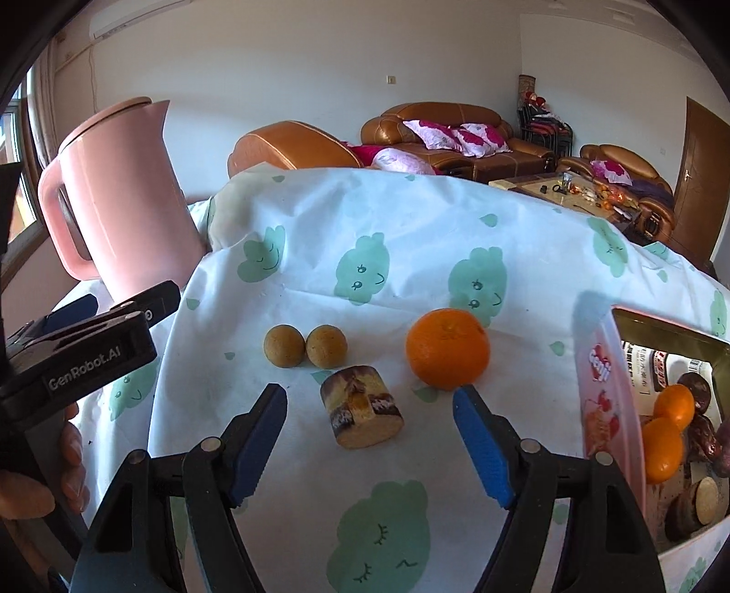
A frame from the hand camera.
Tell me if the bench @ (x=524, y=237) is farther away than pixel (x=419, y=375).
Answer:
Yes
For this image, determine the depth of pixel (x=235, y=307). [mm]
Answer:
205mm
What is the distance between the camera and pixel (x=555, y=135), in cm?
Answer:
241.9cm
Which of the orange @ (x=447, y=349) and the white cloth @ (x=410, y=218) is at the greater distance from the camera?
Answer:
The white cloth
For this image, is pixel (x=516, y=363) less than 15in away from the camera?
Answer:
Yes
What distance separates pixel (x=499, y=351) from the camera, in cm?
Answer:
16.6cm
